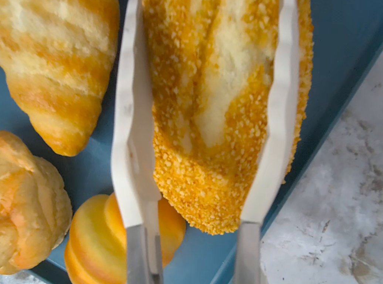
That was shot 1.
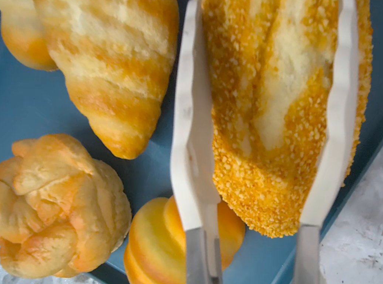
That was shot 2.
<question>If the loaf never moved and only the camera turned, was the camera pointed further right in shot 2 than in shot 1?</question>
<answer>No.</answer>
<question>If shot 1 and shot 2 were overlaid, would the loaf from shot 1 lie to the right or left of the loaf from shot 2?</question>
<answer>Left.</answer>
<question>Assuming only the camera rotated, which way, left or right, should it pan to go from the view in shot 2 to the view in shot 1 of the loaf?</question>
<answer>Right.</answer>
